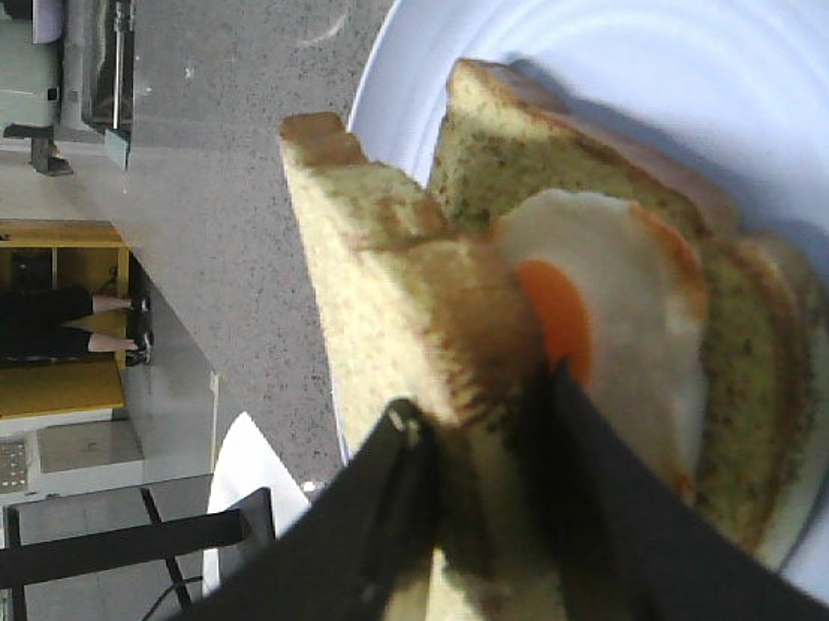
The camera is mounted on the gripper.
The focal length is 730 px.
<question>In the left-right direction, how far is the fried egg from the fingers? Give it in meters.</question>
<answer>0.021 m to the right</answer>
<question>With 0.02 m more along my pointing direction, would I still be short of the fried egg? Return a boolean.</question>
<answer>True</answer>
